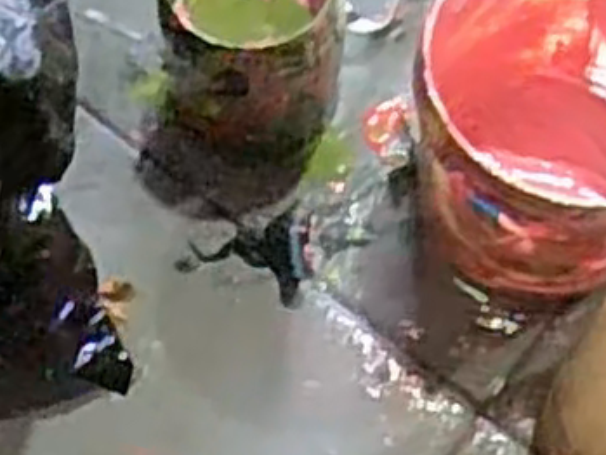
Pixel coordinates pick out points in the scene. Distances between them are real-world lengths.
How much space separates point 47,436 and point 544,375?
223 mm

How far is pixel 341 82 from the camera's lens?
24.19 inches

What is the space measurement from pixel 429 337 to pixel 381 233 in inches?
2.11

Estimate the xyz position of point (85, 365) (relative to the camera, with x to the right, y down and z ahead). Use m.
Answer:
(-0.097, 0.062, 0.552)

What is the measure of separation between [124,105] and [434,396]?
0.206 metres

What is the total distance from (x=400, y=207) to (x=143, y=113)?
0.135 meters

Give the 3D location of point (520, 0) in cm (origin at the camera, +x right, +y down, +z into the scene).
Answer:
(9.7, -10.1, 55.4)

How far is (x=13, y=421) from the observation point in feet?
1.800

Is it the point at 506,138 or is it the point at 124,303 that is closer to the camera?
the point at 124,303

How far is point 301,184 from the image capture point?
23.43 inches

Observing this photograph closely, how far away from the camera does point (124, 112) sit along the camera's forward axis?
1.995ft

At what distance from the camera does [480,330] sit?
57.3cm

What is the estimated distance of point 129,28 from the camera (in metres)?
0.631

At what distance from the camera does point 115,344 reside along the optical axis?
0.557m

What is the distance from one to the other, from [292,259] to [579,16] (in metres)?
0.171

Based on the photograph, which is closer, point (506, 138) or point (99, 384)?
point (99, 384)

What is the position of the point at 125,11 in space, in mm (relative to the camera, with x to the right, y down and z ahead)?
(-92, -113, 637)

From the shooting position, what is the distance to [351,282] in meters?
0.582

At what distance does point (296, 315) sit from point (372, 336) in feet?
0.120

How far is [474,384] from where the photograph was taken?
0.570 meters
